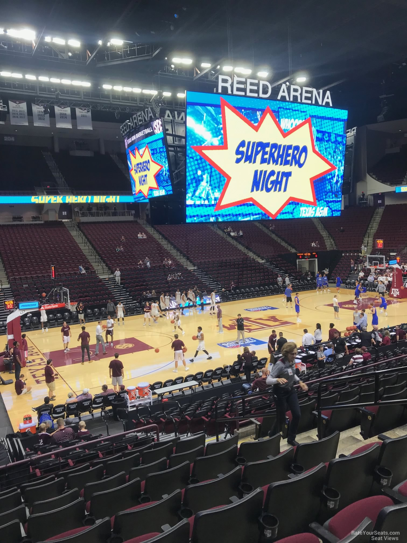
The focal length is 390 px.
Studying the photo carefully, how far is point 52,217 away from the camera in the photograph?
35062 mm

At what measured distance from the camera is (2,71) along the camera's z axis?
815 inches

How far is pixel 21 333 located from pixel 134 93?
17348 millimetres

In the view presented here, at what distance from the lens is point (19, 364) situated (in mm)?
12836

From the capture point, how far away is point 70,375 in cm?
1391

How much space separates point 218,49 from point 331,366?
16.4 m

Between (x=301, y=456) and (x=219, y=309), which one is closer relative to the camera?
(x=301, y=456)

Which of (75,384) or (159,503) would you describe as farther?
(75,384)

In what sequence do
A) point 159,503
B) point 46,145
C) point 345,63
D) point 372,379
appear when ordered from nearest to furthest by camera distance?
1. point 159,503
2. point 372,379
3. point 345,63
4. point 46,145

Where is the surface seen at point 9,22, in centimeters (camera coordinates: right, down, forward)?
(-764, -980, 1548)

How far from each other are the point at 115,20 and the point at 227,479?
18.3 meters

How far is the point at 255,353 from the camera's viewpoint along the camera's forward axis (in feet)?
48.3

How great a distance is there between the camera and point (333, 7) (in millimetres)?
15523

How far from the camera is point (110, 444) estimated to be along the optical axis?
6.87 metres

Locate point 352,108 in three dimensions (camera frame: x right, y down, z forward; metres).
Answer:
(12.04, -13.19, 31.77)

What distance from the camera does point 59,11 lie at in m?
15.5

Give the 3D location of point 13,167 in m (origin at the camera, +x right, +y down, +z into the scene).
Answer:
(-16.64, -9.06, 34.41)

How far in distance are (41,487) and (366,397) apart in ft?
15.1

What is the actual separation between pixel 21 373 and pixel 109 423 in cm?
571

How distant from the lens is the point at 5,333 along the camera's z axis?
2059cm

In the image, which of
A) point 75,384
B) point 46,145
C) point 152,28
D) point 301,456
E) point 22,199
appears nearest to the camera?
point 301,456

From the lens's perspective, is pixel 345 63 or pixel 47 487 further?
pixel 345 63

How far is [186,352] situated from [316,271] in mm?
23087
